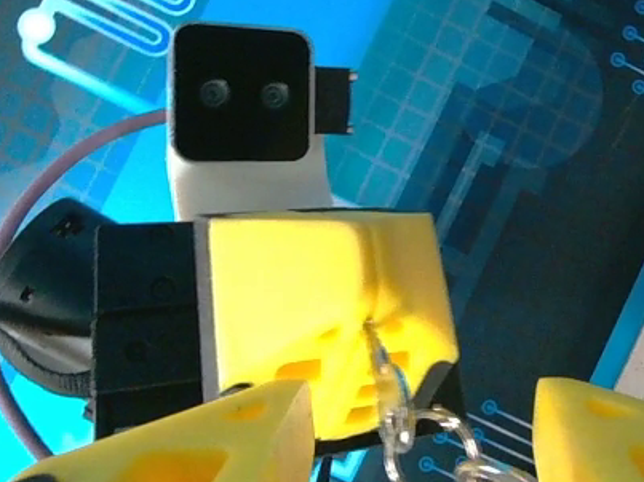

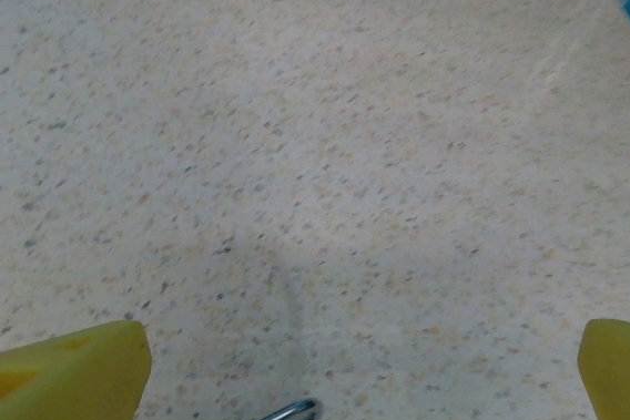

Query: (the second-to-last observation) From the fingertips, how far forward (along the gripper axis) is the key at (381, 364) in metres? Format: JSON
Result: {"answer_m": 0.029}
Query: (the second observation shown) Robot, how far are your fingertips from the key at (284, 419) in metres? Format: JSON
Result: {"answer_m": 0.079}
